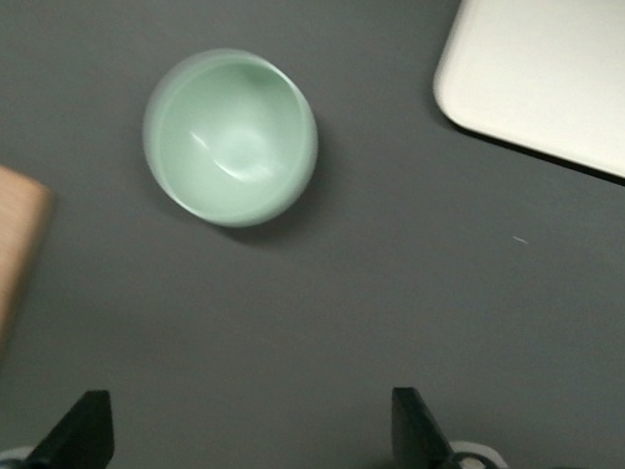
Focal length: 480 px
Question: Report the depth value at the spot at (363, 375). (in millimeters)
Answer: 435 millimeters

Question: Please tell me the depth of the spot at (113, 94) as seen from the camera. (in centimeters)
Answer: 44.9 centimeters

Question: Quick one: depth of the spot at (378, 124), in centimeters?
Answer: 43.1 centimeters

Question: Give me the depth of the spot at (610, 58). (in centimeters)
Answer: 41.1 centimeters

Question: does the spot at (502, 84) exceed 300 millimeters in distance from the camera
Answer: yes

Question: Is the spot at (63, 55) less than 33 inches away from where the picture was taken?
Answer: yes

